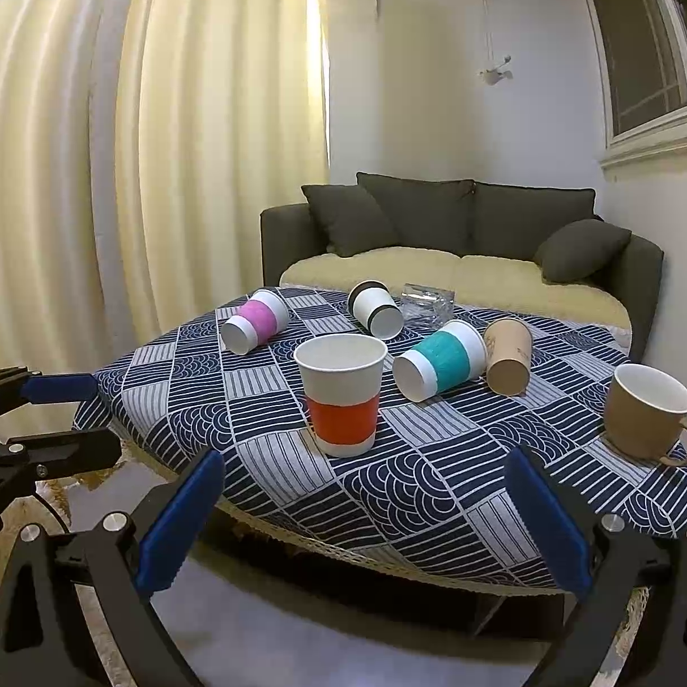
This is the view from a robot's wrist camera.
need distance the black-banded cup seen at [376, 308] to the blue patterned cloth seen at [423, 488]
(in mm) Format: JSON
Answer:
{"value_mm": 304}
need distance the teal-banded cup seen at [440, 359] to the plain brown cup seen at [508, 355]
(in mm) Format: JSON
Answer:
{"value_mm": 81}
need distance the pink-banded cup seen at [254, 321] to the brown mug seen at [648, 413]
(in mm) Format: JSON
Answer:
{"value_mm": 485}
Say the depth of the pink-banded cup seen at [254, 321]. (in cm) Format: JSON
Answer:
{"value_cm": 47}
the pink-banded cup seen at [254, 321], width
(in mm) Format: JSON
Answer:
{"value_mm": 66}
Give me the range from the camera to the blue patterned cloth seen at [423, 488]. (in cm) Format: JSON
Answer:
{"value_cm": 26}
